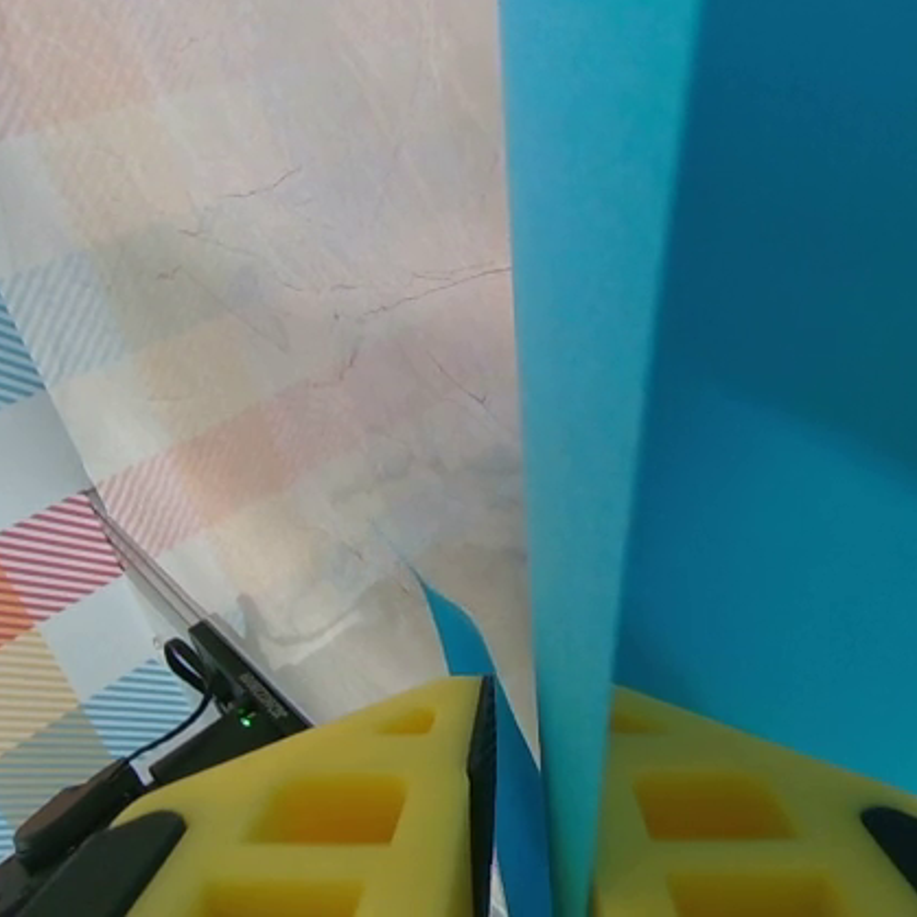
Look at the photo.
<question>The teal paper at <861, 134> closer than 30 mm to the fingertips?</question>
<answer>No</answer>
